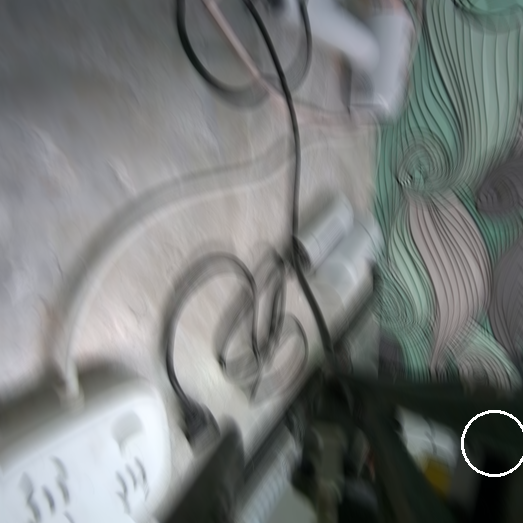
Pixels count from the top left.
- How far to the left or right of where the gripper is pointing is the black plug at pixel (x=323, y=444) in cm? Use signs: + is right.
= 0.6
